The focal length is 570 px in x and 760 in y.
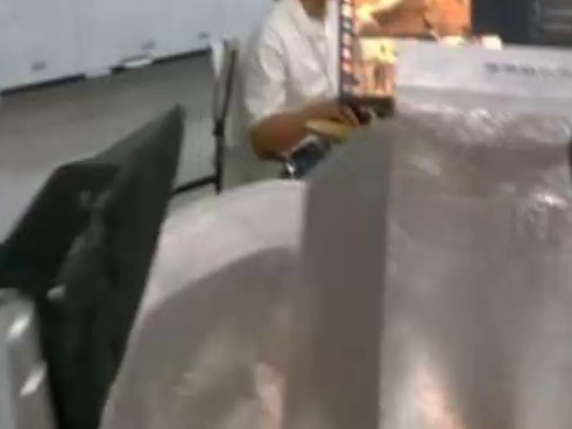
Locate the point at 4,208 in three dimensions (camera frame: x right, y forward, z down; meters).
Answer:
(-1.308, 2.748, -0.029)

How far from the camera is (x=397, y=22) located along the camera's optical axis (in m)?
1.431

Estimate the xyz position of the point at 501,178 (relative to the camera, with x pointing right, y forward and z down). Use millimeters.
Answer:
(136, 348, -17)

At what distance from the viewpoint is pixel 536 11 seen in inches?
53.40

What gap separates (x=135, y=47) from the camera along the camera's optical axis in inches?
112.78

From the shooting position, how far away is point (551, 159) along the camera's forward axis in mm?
332

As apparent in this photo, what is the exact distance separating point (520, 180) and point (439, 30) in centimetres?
114.8

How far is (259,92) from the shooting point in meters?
1.994

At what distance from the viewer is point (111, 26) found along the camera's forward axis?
277.0cm

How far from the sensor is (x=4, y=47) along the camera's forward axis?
8.136ft

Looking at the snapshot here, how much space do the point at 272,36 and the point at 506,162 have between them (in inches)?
70.01

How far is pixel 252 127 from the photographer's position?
6.464ft

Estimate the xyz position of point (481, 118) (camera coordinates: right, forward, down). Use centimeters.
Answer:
(12.4, 34.7, -4.6)

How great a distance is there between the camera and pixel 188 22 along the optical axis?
119.43 inches
